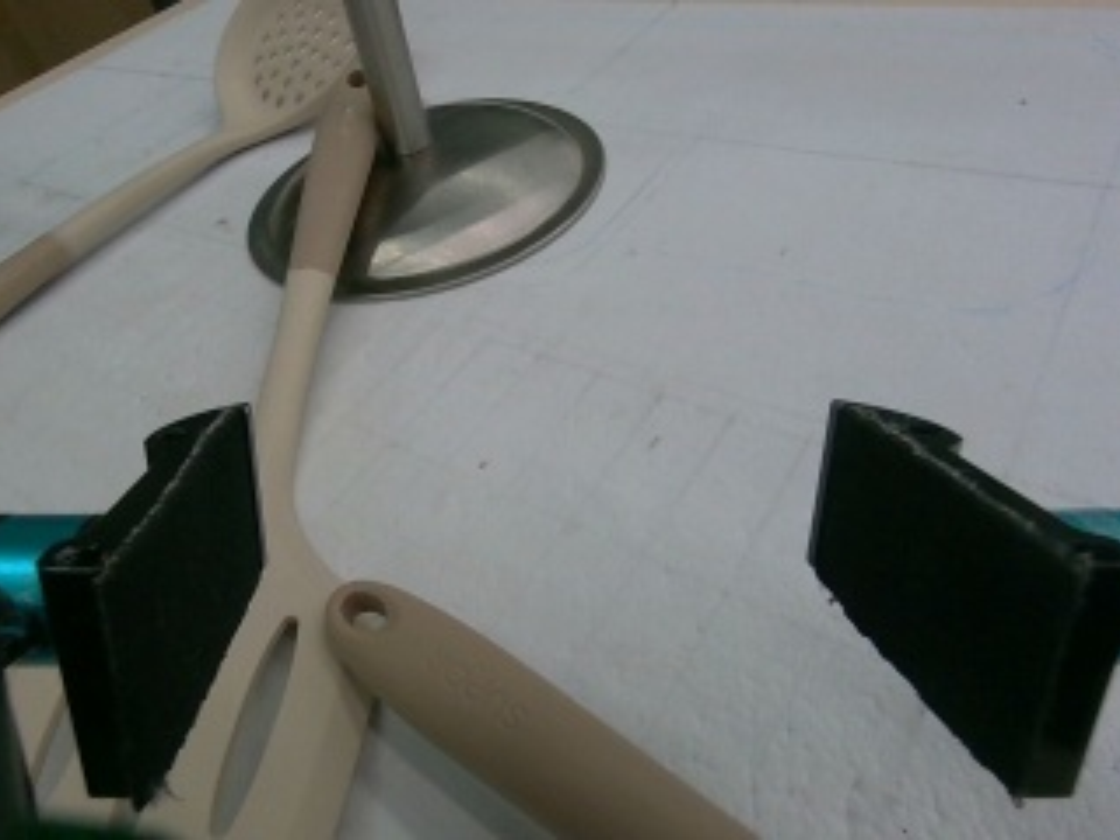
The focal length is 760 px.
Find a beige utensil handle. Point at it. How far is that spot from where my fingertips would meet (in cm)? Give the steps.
Where the fingertips would meet: pixel (520, 462), depth ≈ 11.2 cm
Beige utensil handle: pixel (477, 701), depth ≈ 14.1 cm
Ahead = object depth − fingertip depth = 14.1 − 11.2 = 2.9 cm
Right of the fingertips ≈ -0.6 cm
Down from the fingertips ≈ 4.6 cm
Total distance = √(ahead² + right² + down²) = √(2.9² + (-0.6)² + 4.6²) = 5.5 cm
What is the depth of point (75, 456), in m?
0.242
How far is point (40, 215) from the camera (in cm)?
37.7
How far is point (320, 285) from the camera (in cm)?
24.6
